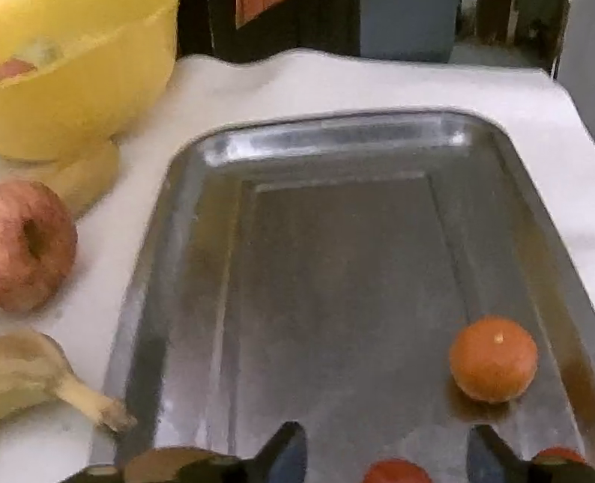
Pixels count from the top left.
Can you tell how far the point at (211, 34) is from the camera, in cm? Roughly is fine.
around 73 cm
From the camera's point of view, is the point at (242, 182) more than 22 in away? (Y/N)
N
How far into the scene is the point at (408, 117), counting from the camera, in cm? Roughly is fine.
around 35 cm
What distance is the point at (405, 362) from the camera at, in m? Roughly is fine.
around 0.22 m
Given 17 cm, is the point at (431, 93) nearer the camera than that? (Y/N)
N
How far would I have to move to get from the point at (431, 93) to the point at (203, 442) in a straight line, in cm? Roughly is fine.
around 32 cm
